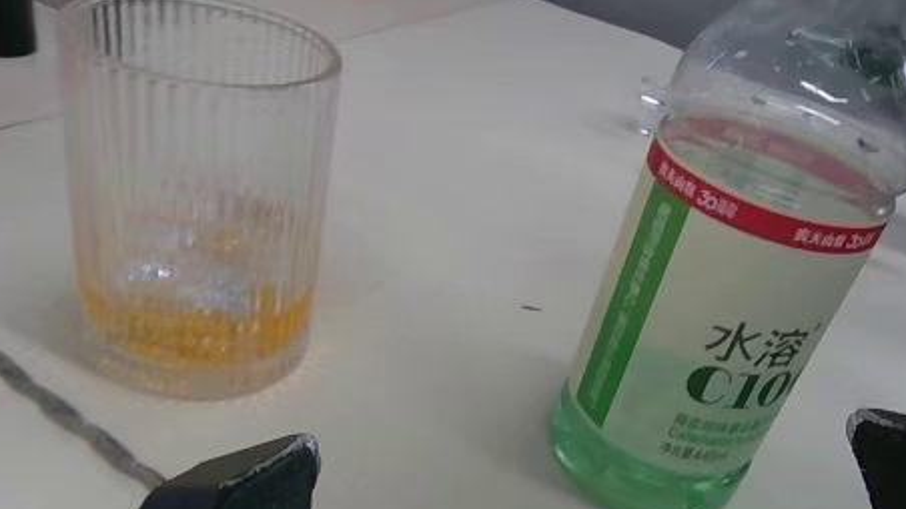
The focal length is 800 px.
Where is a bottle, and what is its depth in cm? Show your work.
Pixel: (790, 141)
Opposite edges: (649, 148), (883, 231)
Apparent size = √((883 − 649)² + (231 − 148)²) = 248 px
Real size ≈ 6.1 cm
Distance = focal length × real size ÷ apparent size = 800 × 6.1 ÷ 248 = 19.7 cm
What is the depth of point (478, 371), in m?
0.27
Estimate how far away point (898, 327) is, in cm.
37.3
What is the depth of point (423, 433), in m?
0.24
